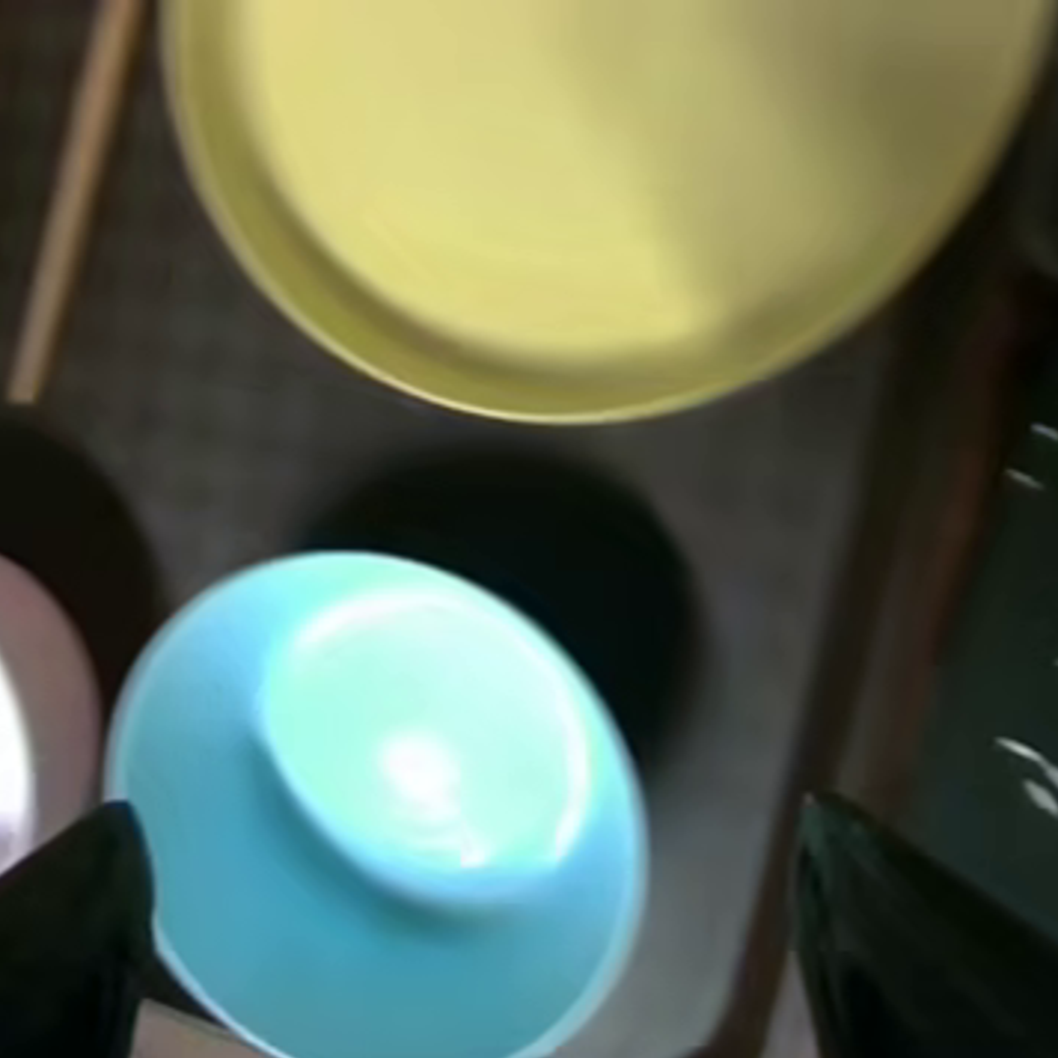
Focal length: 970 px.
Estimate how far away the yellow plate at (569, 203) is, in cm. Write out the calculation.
True size: about 16.4 cm
Edge pixels: (209, 211), (961, 211)
Apparent size = 961 - 209 = 752 px
Depth = focal length * true size / apparent size = 970 * 16.4 / 752 = 21.2 cm
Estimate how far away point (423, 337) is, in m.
0.233
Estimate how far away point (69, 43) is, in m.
0.256
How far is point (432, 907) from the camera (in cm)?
24.9
